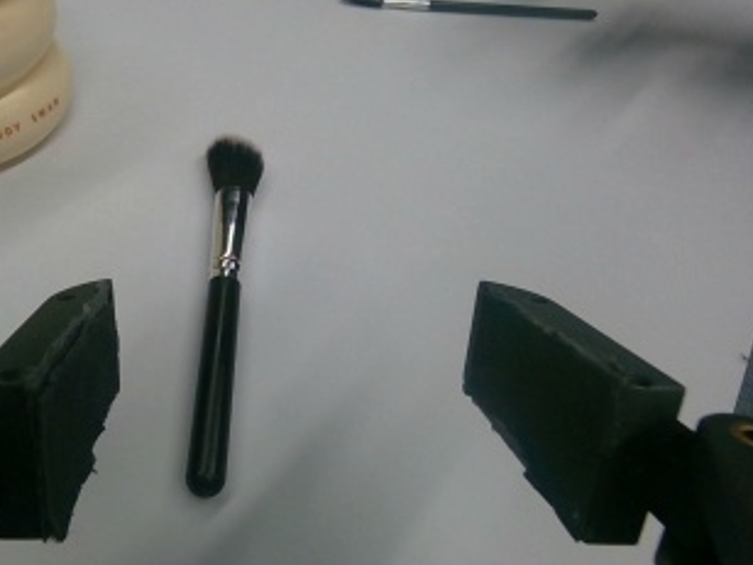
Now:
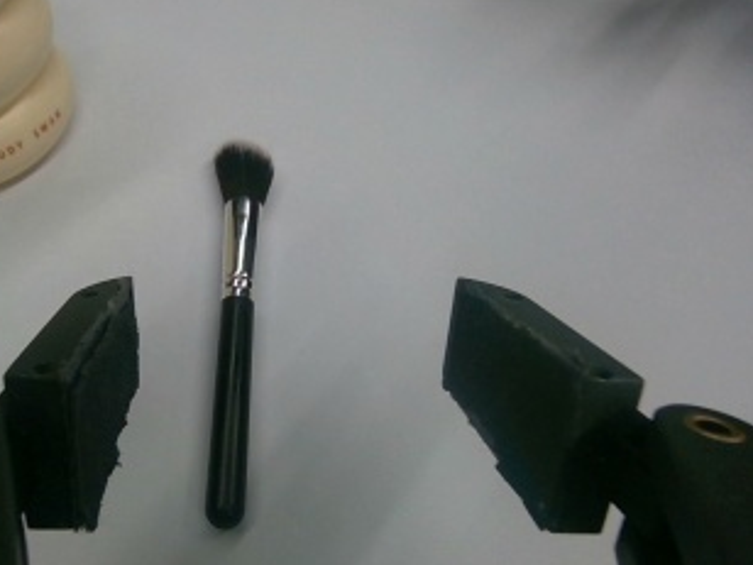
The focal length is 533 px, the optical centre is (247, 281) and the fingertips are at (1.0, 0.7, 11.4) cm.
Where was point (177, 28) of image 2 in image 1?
[174, 32]
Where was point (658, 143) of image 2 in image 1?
[634, 156]
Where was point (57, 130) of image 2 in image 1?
[54, 118]
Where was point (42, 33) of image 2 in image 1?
[46, 21]
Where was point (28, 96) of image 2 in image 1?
[28, 81]
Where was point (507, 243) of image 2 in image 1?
[495, 240]
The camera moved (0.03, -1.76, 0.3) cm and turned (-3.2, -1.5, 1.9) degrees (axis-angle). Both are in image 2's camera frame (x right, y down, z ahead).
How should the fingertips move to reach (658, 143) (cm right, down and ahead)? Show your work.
Same point in image 1: (634, 156)
Lens distortion: small
Without the rotation = (634, 156) rotated by (3.2, 1.5, -1.9) degrees = (657, 108)
Shift in y = 108 - 143 = -35 px
Pixels from centre = 108 - 281 = -173 px
Depth = (focal length * move down - pixels from centre * move ahead) / shift = (533 * (-1.76) - (-173) * 0.3) / (-35) = (-938.08 - (-51.9)) / (-35) = -886.18 / (-35) = 25.3 cm
Right of the camera ~ 19.8 cm
Down from the camera ~ -6.7 cm
From the fingertips = (right, down, depth) - fingertips = (19.8, -6.7, 25.3) - (1.0, 0.7, 11.4) = (18.8, -7.4, 13.9) cm
Would the fingertips close on that exact spot? no
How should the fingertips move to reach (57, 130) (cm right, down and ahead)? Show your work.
Same point in image 1: (54, 118)
Lens distortion: small
Without the rotation = (54, 118) rotated by (3.2, 1.5, -1.9) degrees = (60, 93)
Shift in y = 93 - 130 = -37 px
Pixels from centre = 93 - 281 = -188 px
Depth = (focal length * move down - pixels from centre * move ahead) / shift = (533 * (-1.76) - (-188) * 0.3) / (-37) = (-938.08 - (-56.4)) / (-37) = -881.68 / (-37) = 23.8 cm
Right of the camera = (x - centre x) * depth / focal length = (57 - 247) * 23.8 / 533 = -8.5 cm
Down from the camera = (y - centre y) * depth / focal length = (130 - 281) * 23.8 / 533 = -6.7 cm
From the fingertips = (right, down, depth) - fingertips = (-8.5, -6.7, 23.8) - (1.0, 0.7, 11.4) = (-9.5, -7.4, 12.4) cm
Would the fingertips close on that exact spot? no
